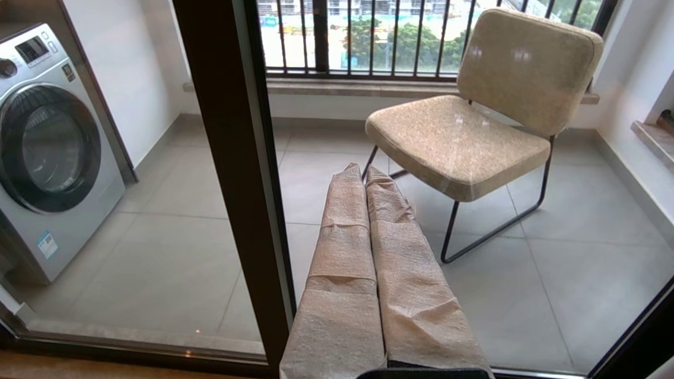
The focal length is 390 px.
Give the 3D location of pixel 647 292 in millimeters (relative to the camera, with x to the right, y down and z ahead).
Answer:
(1134, 377, 1398)

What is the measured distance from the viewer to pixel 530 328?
1309mm

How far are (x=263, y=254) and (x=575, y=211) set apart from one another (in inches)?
60.50

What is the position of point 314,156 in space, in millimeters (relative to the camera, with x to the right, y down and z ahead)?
(-119, -166, 2033)

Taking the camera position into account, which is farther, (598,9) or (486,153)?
(598,9)

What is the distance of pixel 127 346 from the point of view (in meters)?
1.198

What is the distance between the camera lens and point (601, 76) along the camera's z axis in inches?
78.58

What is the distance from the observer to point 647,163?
173.3 centimetres

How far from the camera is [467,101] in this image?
5.748ft

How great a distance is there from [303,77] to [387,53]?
471mm

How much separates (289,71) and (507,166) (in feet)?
4.331

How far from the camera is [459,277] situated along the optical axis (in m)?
1.470

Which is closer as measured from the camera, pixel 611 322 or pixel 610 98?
pixel 611 322

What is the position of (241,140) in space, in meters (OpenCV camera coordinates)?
(-0.156, -0.077, 0.632)

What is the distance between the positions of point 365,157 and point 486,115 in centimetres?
59.5

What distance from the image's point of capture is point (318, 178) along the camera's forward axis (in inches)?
75.32

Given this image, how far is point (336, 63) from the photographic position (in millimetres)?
2115

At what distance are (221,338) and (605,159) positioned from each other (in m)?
1.993

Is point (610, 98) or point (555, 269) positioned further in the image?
point (610, 98)

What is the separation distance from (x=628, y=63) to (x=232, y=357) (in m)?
2.194

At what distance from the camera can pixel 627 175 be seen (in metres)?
1.852
